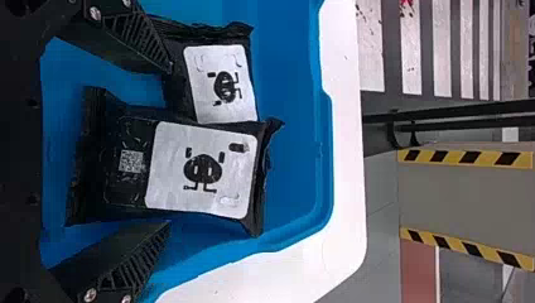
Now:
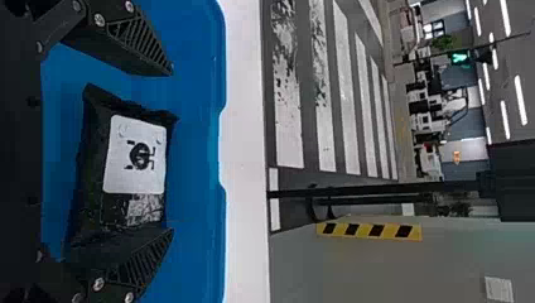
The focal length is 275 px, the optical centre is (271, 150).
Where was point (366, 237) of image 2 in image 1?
[457, 165]
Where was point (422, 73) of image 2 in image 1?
out of view
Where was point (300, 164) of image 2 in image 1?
[380, 87]
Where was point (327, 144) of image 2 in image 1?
[412, 63]
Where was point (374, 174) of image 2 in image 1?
[469, 96]
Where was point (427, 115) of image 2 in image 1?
out of view
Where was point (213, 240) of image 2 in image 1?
[321, 151]
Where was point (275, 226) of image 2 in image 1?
hidden
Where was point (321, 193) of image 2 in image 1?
[404, 117]
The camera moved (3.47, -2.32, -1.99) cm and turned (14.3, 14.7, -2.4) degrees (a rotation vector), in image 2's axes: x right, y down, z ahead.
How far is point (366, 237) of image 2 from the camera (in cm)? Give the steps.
Same point in image 1: (457, 165)
Lens distortion: small
Corrected for the turn = (457, 165) rotated by (-14.3, -14.7, 2.4) degrees = (371, 236)
Shift in x = 371 − 366 = 5 px, too small to triangulate
Depth ≈ 205.3 cm
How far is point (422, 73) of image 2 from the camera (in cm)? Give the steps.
Same point in image 1: out of view, so can't triangulate
Depth ≈ 672.9 cm
